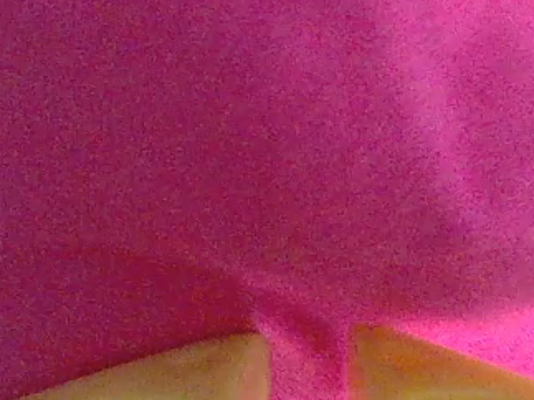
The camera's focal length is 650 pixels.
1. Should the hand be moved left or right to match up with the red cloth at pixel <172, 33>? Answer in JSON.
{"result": "left"}
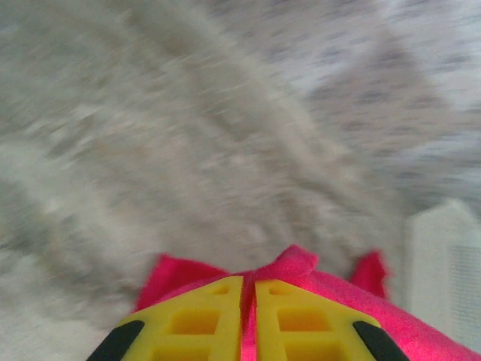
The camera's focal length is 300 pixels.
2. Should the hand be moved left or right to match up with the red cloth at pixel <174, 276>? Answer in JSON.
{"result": "left"}
